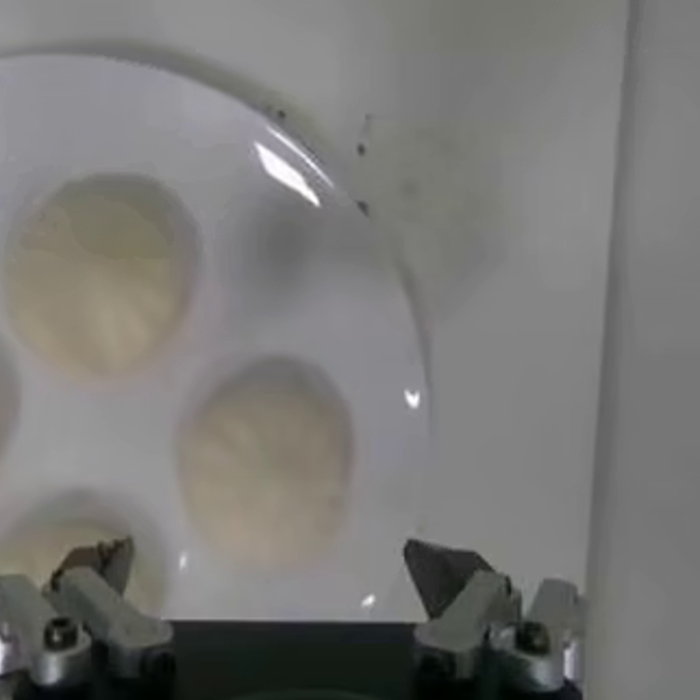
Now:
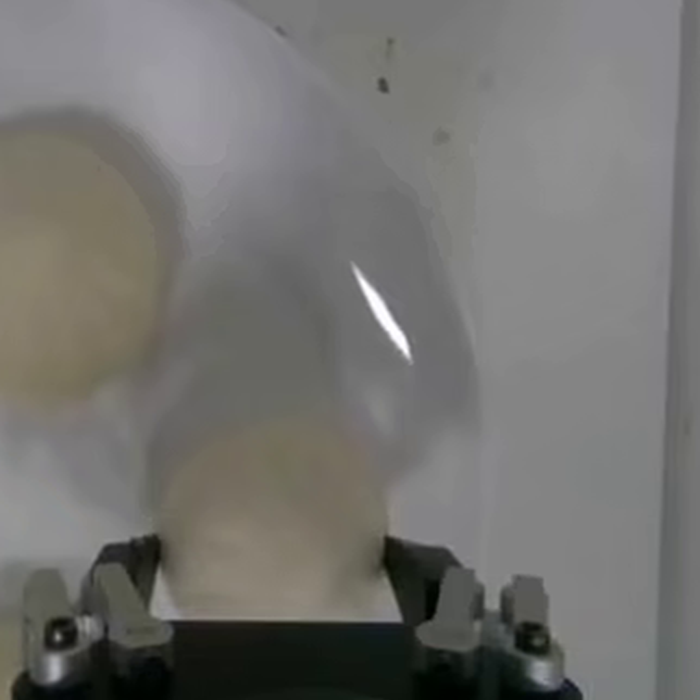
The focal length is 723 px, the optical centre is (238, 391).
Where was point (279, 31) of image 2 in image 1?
[281, 112]
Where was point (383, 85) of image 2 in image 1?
[361, 150]
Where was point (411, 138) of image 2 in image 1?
[382, 189]
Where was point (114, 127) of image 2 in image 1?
[156, 185]
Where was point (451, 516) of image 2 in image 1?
[402, 477]
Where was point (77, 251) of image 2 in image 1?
[126, 271]
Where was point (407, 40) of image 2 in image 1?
[382, 115]
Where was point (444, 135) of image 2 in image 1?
[409, 187]
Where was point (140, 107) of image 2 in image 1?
[175, 171]
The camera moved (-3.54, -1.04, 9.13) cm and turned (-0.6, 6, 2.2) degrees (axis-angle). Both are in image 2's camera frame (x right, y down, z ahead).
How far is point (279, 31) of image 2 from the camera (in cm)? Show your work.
Same point in image 1: (281, 112)
Lens distortion: small
Corrected for the turn = (281, 112) rotated by (0.6, -6, -2.2) degrees = (194, 103)
Shift in x = 194 − 279 = -85 px
Pixels from centre = 194 − 238 = -44 px
Depth = (focal length × move right − pixels from centre × move ahead) / shift = (723 × (-3.54) − (-44) × 9.13) / (-85) = (-2559.42 − (-401.72)) / (-85) = -2157.7 / (-85) = 25.4 cm
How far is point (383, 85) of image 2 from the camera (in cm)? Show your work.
Same point in image 1: (361, 150)
Lens distortion: small
Corrected for the turn = (361, 150) rotated by (0.6, -6, -2.2) degrees = (275, 141)
Shift in x = 275 − 383 = -108 px
Pixels from centre = 275 − 238 = 37 px
Depth = (focal length × move right − pixels from centre × move ahead) / shift = (723 × (-3.54) − 37 × 9.13) / (-108) = (-2559.42 − 337.81) / (-108) = -2897.23 / (-108) = 26.8 cm
